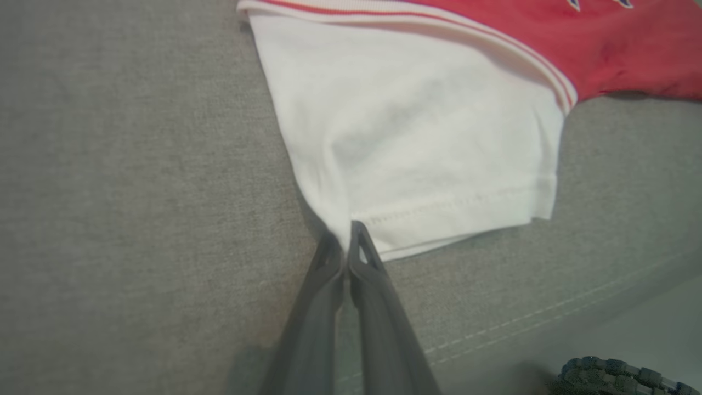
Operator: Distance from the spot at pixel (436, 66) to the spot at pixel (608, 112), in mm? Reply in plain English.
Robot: Measured in 3D, the distance from the spot at pixel (608, 112) to the spot at pixel (436, 66) is 116 mm.
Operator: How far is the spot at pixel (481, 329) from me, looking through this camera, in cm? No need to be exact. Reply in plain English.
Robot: The spot at pixel (481, 329) appears at a camera distance of 11 cm.
